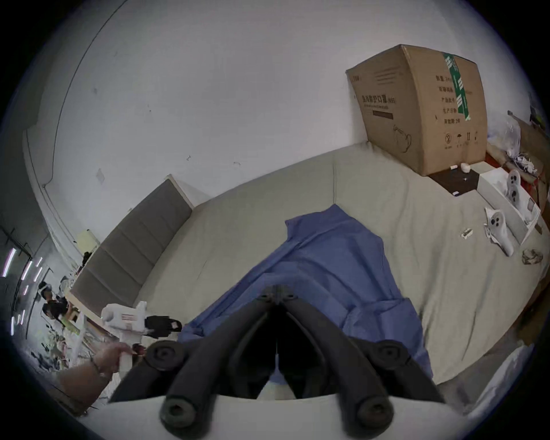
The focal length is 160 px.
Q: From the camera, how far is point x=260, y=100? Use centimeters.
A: 84.4 centimetres
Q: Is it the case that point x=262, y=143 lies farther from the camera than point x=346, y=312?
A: yes
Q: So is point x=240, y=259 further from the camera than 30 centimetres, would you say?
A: yes
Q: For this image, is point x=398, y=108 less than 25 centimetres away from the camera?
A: no
